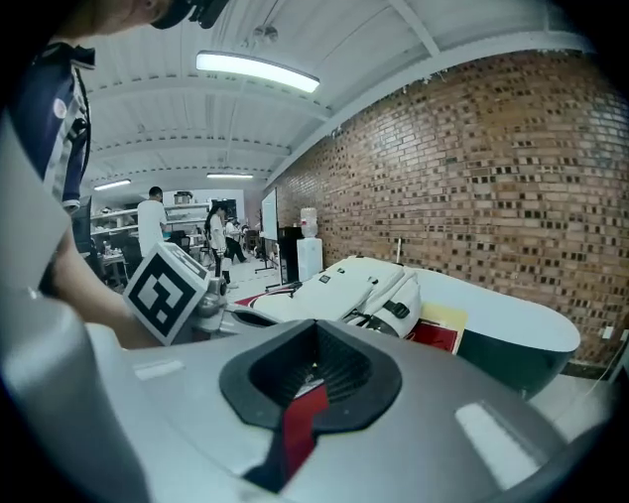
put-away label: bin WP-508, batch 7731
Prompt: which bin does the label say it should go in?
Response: WP-508

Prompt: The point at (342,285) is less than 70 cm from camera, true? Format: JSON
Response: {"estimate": true}

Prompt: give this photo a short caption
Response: gripper's view of a brick-walled workshop

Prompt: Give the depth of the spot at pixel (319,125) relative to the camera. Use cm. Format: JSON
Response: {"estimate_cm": 201}

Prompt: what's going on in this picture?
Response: a wide, fisheye view of a workshop-like room with a brick wall, a white bag, a dark green and white tub, and some people in the background.

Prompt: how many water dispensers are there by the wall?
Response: just one

